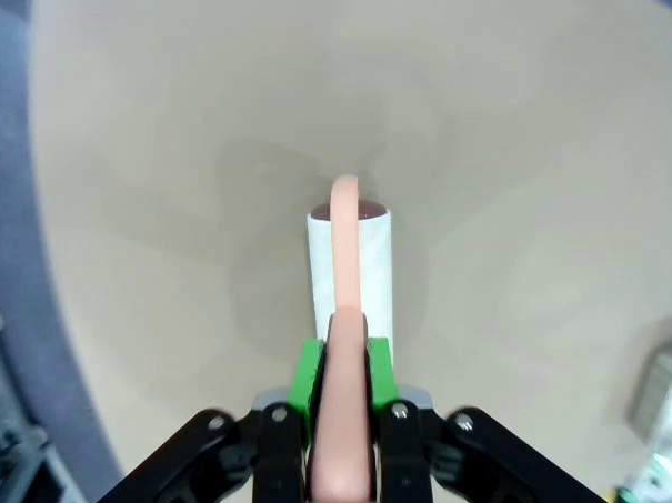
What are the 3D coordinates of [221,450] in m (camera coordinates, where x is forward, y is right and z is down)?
(0.095, -0.030, 0.053)

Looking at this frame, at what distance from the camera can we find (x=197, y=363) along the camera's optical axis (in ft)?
0.813

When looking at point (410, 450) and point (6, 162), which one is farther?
point (6, 162)

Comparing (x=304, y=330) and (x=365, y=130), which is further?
(x=304, y=330)

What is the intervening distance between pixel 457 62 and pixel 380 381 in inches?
7.91

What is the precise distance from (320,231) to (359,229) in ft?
0.095

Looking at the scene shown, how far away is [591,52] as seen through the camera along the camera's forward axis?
0.796 feet

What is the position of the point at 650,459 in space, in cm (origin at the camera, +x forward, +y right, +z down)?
(41.1, 47.1, 31.1)

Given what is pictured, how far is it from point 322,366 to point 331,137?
13.8cm

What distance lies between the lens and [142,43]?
0.191 meters

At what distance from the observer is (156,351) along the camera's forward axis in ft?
0.790

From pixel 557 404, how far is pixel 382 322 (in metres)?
0.244

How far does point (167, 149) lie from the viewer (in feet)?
0.690

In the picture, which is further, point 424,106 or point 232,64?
point 424,106

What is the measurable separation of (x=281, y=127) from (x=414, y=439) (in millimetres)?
180

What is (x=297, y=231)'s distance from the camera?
0.237 metres

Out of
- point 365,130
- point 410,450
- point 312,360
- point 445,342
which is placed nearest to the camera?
point 410,450

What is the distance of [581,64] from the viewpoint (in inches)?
9.58

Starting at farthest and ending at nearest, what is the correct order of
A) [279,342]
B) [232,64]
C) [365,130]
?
[279,342] > [365,130] > [232,64]

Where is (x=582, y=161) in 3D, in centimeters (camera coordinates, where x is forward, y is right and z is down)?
(26.3, 18.8, -6.9)

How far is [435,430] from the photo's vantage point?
0.339 feet

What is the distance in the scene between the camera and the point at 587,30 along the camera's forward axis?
0.779 feet

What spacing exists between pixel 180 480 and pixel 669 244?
440mm
